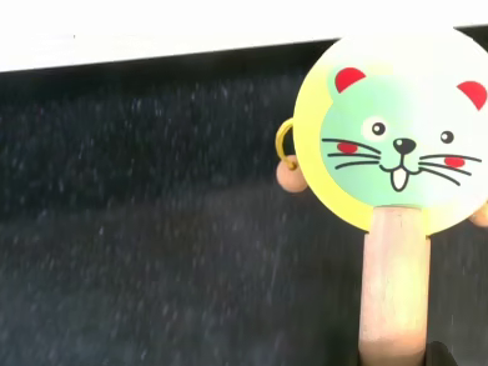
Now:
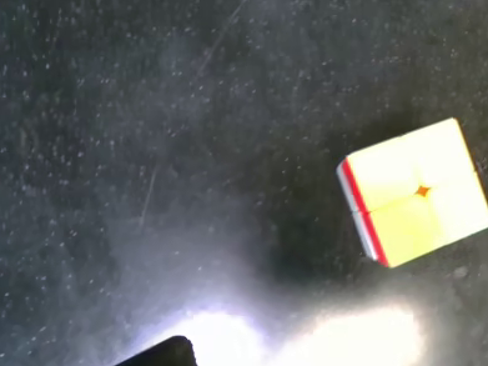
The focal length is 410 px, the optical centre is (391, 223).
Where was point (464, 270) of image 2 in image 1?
out of view
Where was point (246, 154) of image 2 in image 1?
out of view
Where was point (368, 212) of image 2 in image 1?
out of view
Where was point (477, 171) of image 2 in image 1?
out of view
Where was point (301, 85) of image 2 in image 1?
out of view
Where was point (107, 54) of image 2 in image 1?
out of view
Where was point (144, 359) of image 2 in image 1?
on the gripper
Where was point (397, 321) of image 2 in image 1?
out of view
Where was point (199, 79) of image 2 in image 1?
out of view
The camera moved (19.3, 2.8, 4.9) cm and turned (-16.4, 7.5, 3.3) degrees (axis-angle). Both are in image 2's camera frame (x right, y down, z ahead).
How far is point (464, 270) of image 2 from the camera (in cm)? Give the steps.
Match in image 1: out of view, so can't triangulate
Depth by eye ≈ 22.8 cm
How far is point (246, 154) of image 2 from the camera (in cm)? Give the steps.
Match in image 1: out of view, so can't triangulate
Depth by eye ≈ 20.6 cm
